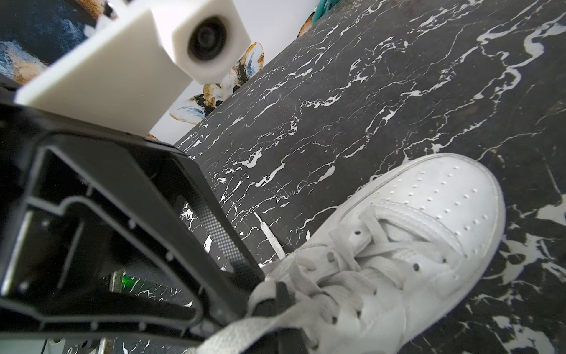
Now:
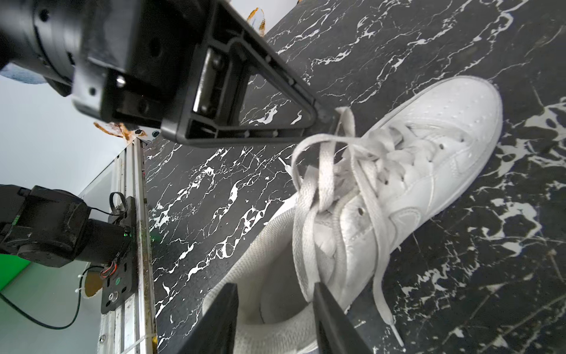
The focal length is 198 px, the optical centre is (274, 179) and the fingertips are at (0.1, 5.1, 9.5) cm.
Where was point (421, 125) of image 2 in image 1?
[397, 223]
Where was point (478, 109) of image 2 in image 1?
[469, 210]
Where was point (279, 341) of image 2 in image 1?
out of view
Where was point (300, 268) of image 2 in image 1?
out of view
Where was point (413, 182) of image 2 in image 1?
[374, 318]
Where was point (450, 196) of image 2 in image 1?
[435, 316]
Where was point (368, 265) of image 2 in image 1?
out of view
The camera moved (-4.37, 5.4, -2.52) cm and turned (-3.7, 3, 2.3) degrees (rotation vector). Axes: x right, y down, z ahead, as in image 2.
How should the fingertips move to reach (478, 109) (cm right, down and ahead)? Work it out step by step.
In image 1: (469, 210)
Lens distortion: small, but non-square pixels can throw off triangulation
Estimated depth: about 15.1 cm
Right of the camera: about 15.5 cm
Down from the camera: about -4.9 cm
Offset = (right, down, depth) - fingertips = (15.5, -4.9, 15.1) - (0.1, 5.1, 9.5) = (15.4, -10.0, 5.6) cm
Between the fingers? no
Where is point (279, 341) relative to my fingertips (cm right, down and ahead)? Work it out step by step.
In image 1: out of view, so can't triangulate
Estimated depth: about 11.2 cm
Right of the camera: about 0.3 cm
Down from the camera: about 8.5 cm
Offset = (right, down, depth) - fingertips = (0.3, 8.5, 11.2) - (0.1, 5.1, 9.5) = (0.2, 3.4, 1.7) cm
Between the fingers? no
